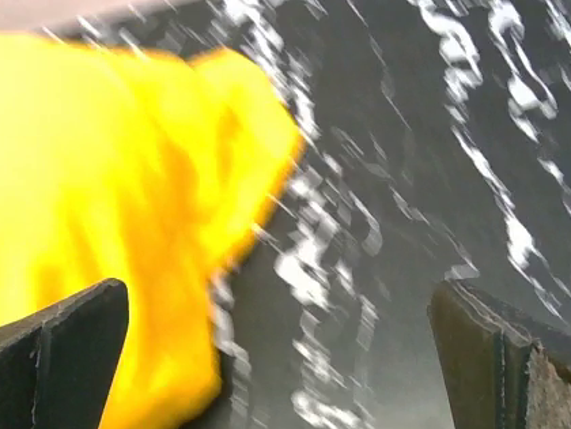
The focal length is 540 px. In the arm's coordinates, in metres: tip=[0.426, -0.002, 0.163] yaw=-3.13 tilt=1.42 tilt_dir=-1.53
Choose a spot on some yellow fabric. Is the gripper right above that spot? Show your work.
Yellow fabric: at (44, 168)
Spot straight below the gripper: (347, 405)
Offset right in the image ≈ -0.107 m
Offset up in the image ≈ 0.075 m
Image right, in the arm's axes = (cos(yaw), sin(yaw)) = (cos(-3.13), sin(-3.13)) = (-1.000, -0.012)
Image up, in the arm's axes = (-sin(yaw), cos(yaw)) = (0.012, -1.000)
Move = offset right × image right + offset up × image up = -0.107 × (-1.000, -0.012) + 0.075 × (0.012, -1.000) = (0.108, -0.074) m
Goal = tip + move = (0.426, -0.002) + (0.108, -0.074) = (0.534, -0.076) m
Length of the move = √(0.108² + (-0.074)²) = 0.131 m
Lined up (within 0.02 m)? 0.131 ≥ 0.02, so no
